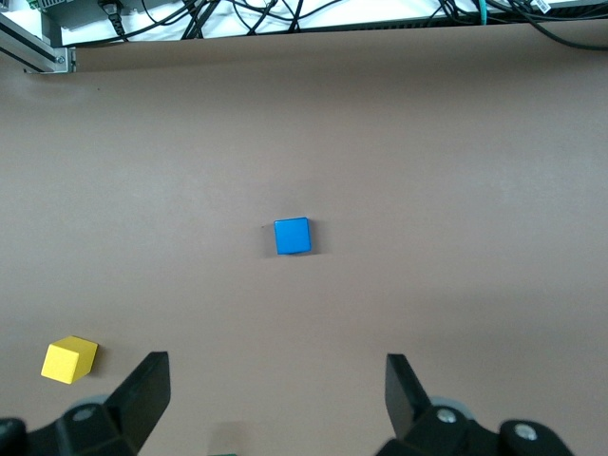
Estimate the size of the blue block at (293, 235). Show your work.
True span ≈ 5.4 cm
Edges: (274, 238), (311, 234)
Apparent span = √((311 − 274)² + (238 − 234)²) = 37 px
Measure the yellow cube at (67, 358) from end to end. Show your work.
True span ≈ 6.7 cm
Edges: (47, 353), (91, 366)
Apparent span = √((91 − 47)² + (366 − 353)²) = 46 px
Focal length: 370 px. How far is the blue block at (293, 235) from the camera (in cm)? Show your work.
Depth = focal length × true span / apparent span = 370 × 5.4 / 37 = 54.0 cm
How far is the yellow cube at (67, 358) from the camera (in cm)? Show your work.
Depth = focal length × true span / apparent span = 370 × 6.7 / 46 = 53.9 cm
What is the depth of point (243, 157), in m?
0.589
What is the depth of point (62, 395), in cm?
60.4
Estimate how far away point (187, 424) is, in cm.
59.5
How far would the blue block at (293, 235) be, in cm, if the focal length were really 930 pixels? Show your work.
Depth = focal length × true span / apparent span = 930 × 5.4 / 37 = 135.7 cm
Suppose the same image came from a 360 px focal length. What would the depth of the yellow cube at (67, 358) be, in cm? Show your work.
Depth = focal length × true span / apparent span = 360 × 6.7 / 46 = 52.4 cm
